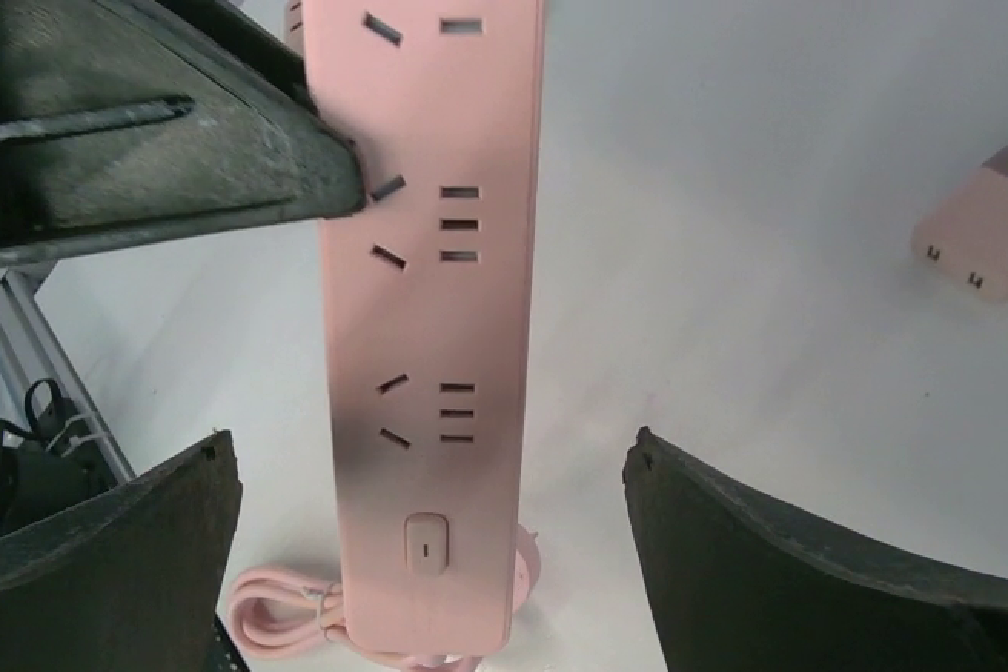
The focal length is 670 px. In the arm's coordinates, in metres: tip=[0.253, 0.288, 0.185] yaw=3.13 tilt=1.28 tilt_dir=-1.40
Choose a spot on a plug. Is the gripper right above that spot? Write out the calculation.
Plug: at (1002, 229)
Where the gripper would land: (433, 444)
Gap right in the picture ≈ 0.148 m
Gap up in the picture ≈ 0.094 m
Picture right, in the arm's axes = (cos(yaw), sin(yaw)) = (cos(3.13), sin(3.13)) = (-1.000, 0.012)
Picture up, in the arm's axes = (-sin(yaw), cos(yaw)) = (-0.012, -1.000)
Move = gap right * picture right + gap up * picture up = 0.148 * (-1.000, 0.012) + 0.094 * (-0.012, -1.000) = (-0.149, -0.092) m
Target = tip + move = (0.253, 0.288) + (-0.149, -0.092) = (0.104, 0.196) m
Length of the move = sqrt((-0.149)^2 + (-0.092)^2) = 0.175 m
Lined up (within 0.02 m)? 0.175 >= 0.02, so no
